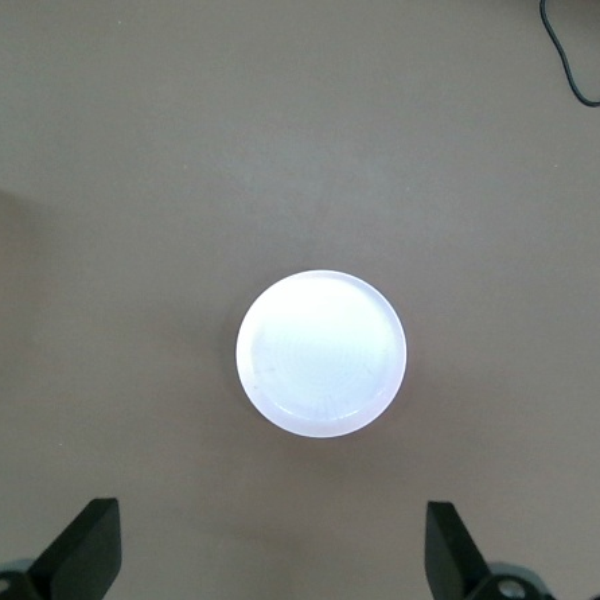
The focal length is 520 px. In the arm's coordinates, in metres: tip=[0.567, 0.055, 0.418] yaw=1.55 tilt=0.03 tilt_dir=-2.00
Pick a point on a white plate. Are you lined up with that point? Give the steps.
White plate: pixel (319, 355)
Where the gripper would land: (308, 339)
Offset right in the picture ~ 0.011 m
Offset up in the picture ~ -0.018 m
Picture right, in the arm's axes = (cos(yaw), sin(yaw)) = (cos(1.55), sin(1.55)) = (0.021, 1.000)
Picture up, in the arm's axes = (-sin(yaw), cos(yaw)) = (-1.000, 0.021)
Move = offset right * picture right + offset up * picture up = 0.011 * (0.021, 1.000) + (-0.018) * (-1.000, 0.021) = (0.018, 0.011) m
New position = tip + move = (0.567, 0.055) + (0.018, 0.011) = (0.585, 0.066) m
Distance to move = sqrt(0.018**2 + 0.011**2) = 0.021 m
Lined up (within 0.02 m)? 0.021 >= 0.02, so no
